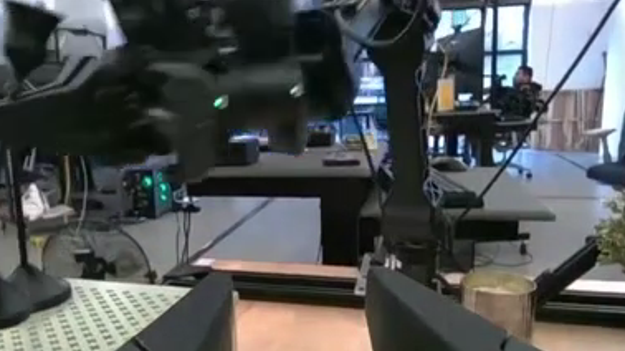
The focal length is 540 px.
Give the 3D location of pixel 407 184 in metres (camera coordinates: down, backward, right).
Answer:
(0.012, -0.702, 0.118)

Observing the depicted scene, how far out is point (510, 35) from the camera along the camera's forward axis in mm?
5081

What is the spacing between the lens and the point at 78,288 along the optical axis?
17.86 inches

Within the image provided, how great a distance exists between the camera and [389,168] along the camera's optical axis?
27.98 inches

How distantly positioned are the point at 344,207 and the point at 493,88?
4.00 meters

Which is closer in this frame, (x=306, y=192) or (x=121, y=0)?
(x=121, y=0)

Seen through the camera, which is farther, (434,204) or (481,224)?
(481,224)

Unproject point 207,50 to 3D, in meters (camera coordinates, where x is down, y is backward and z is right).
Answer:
(-0.074, -0.315, -0.063)

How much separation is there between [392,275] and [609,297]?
77.1 centimetres

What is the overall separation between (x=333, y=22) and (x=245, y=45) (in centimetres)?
7.5

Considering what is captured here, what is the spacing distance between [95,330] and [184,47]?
0.712ft

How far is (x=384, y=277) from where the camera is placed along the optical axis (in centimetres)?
10.2

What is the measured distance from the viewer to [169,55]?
0.30 metres

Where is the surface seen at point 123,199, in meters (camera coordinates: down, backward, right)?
(0.204, -4.413, -1.619)

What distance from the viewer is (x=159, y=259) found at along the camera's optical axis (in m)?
3.34

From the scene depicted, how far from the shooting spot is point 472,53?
4816 millimetres

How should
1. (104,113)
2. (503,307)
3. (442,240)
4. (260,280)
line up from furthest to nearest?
(260,280)
(442,240)
(503,307)
(104,113)

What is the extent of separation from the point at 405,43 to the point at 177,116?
41.7 cm

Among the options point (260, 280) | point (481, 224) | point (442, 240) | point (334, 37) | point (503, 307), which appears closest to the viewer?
point (334, 37)

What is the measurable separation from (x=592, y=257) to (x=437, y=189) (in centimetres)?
20.1

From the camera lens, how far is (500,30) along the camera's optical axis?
502.3 cm

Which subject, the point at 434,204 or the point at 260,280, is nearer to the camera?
the point at 434,204

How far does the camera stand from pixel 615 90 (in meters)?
5.20
